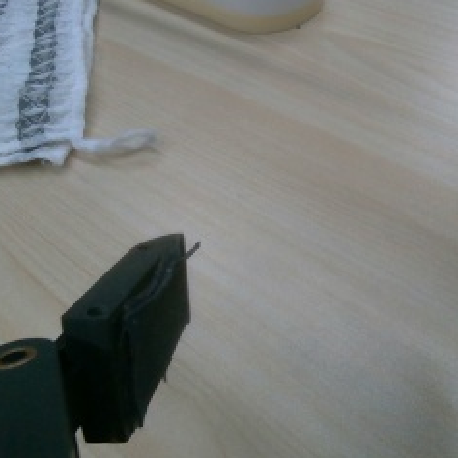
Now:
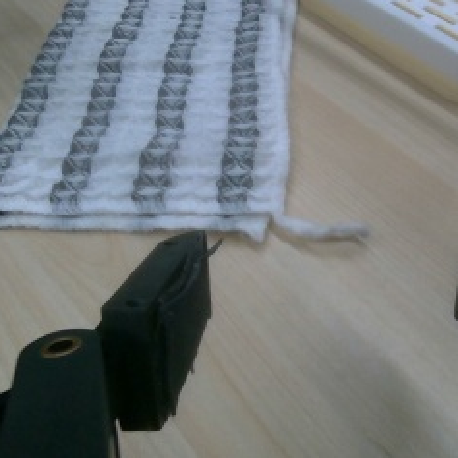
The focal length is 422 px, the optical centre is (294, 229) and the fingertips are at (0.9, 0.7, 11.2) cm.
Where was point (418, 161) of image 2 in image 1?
[207, 79]
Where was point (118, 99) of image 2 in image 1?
out of view
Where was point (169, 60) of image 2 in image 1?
out of view
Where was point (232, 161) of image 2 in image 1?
[29, 104]
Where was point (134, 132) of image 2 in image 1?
out of view
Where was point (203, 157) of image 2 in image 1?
[3, 106]
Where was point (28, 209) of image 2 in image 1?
out of view
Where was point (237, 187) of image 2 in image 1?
[35, 124]
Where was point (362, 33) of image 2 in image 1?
out of view
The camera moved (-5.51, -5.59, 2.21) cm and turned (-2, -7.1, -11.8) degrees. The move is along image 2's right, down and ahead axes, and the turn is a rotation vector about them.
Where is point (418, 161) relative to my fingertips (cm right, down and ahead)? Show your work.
In image 1: (207, 79)
Lens distortion: small
Without the rotation = (207, 79) rotated by (2, 7.1, 11.8) degrees = (293, 55)
Shift in x = 293 - 418 = -125 px
Pixels from centre = 293 - 294 = -1 px
Depth = (focal length · move right - pixels from centre · move ahead) / shift = (422 · (-5.51) - (-1) · 2.21) / (-125) = (-2325.22 - (-2.21)) / (-125) = -2323.01 / (-125) = 18.6 cm
Right of the camera = (x - centre x) · depth / focal length = (418 - 294) · 18.6 / 422 = 5.5 cm
Down from the camera = (y - centre y) · depth / focal length = (161 - 229) · 18.6 / 422 = -3.0 cm
From the fingertips = (right, down, depth) - fingertips = (5.5, -3.0, 18.6) - (0.9, 0.7, 11.2) = (4.6, -3.7, 7.4) cm
Between the fingers? no
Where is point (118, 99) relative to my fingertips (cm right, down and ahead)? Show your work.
In image 1: out of view, so can't triangulate
Estimated depth ≈ 20.3 cm
Right of the camera = (x - centre x) · depth / focal length = (118 - 294) · 20.3 / 422 = -8.5 cm
Down from the camera = (y - centre y) · depth / focal length = (99 - 229) · 20.3 / 422 = -6.3 cm
From the fingertips = (right, down, depth) - fingertips = (-8.5, -6.3, 20.3) - (0.9, 0.7, 11.2) = (-9.4, -7.0, 9.1) cm
Between the fingers? no
